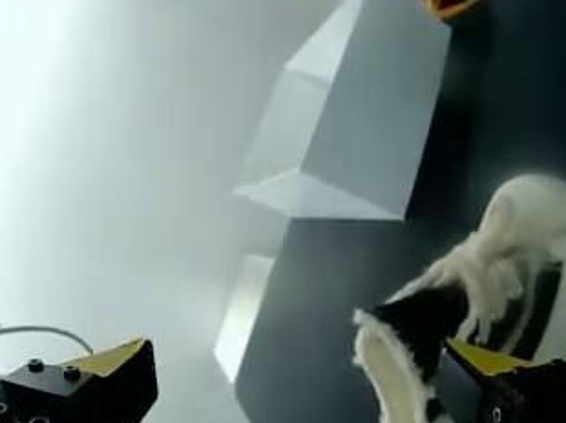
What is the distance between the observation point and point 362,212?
49.0 centimetres

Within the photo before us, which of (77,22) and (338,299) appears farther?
(77,22)

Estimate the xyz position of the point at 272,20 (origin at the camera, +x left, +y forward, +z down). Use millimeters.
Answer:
(56, 1709, -921)

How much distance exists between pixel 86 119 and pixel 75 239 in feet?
1.65

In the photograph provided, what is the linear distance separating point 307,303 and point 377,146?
283mm

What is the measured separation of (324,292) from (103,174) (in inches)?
48.93

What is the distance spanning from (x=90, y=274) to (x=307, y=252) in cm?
114.1

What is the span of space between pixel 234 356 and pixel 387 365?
46.63 inches

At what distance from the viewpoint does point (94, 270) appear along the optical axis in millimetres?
1434

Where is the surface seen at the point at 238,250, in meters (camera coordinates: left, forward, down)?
(0.190, 1.625, 0.165)

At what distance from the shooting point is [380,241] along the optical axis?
0.47 m

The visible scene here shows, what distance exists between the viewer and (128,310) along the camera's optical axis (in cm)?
146.6

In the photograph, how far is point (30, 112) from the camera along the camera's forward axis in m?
1.37

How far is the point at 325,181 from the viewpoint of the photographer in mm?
406

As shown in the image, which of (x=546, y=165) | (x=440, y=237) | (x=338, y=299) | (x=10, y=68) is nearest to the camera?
(x=546, y=165)

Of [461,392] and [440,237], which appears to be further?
[440,237]

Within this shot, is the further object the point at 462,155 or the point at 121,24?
the point at 121,24

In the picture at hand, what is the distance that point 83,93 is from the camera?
1.44m

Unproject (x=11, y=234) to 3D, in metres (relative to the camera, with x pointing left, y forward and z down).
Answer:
(1.138, 1.330, 0.094)

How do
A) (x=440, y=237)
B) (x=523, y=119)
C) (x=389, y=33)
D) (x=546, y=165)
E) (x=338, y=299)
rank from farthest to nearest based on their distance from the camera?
(x=338, y=299), (x=389, y=33), (x=440, y=237), (x=523, y=119), (x=546, y=165)

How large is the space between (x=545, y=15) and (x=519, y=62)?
0.07 metres

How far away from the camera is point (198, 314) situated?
61.29 inches

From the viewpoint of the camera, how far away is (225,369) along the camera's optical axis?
1.39 meters
